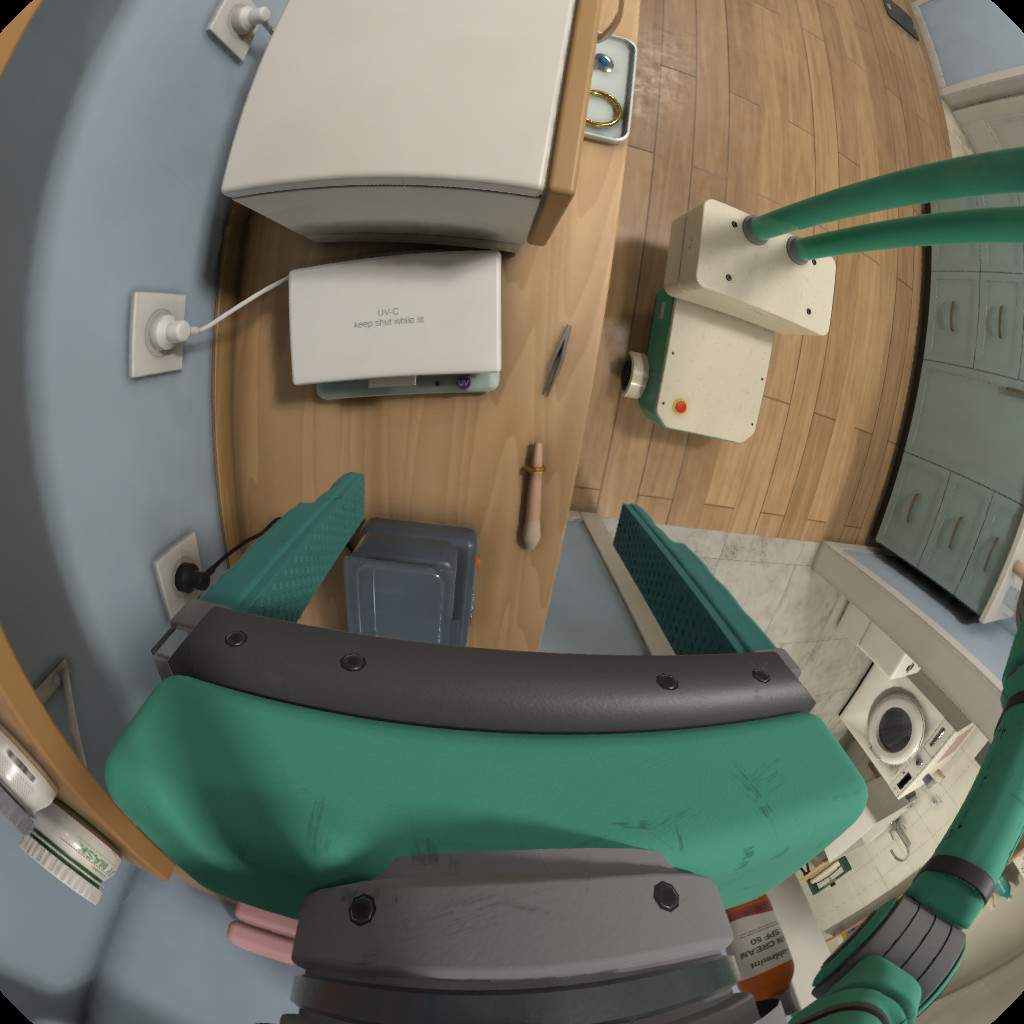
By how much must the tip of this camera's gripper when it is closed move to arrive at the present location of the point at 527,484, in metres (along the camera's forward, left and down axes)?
(0.327, -0.029, -0.034)

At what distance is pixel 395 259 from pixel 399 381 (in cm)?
12.5

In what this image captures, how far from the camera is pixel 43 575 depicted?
0.609 feet

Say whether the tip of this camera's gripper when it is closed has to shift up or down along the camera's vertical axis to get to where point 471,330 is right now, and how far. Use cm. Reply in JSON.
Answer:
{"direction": "up", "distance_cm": 17.4}

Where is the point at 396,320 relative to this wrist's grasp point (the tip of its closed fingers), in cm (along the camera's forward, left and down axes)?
(16.4, 10.3, -18.5)

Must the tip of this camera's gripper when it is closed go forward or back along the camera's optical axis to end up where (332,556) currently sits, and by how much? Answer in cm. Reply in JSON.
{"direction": "back", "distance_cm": 5.1}

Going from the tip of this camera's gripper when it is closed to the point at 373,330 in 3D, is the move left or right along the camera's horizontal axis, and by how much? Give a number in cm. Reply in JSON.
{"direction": "left", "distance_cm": 12.7}

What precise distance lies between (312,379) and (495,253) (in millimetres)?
222

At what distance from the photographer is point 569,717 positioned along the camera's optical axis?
0.063 m

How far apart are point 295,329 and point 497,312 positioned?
208 millimetres

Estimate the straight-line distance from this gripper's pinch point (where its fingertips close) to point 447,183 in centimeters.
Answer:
23.0

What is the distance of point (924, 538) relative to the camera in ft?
3.899

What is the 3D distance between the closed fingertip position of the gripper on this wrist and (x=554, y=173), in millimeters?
232

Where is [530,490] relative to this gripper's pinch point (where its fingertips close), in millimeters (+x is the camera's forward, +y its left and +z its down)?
(313, -32, -26)

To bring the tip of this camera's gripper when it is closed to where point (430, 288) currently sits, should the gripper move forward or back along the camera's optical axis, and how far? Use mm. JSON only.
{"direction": "forward", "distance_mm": 154}

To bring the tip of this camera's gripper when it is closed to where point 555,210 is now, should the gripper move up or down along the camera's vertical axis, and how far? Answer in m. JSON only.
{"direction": "up", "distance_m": 0.228}

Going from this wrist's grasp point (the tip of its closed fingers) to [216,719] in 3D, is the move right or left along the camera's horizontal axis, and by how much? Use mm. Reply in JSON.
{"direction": "left", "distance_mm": 35}

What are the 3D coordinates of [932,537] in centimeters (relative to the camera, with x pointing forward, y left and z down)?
(114.4, -176.4, 10.7)

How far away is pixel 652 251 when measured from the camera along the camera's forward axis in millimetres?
1124

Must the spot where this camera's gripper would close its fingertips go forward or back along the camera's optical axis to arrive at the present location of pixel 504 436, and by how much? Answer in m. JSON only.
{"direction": "forward", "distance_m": 0.303}
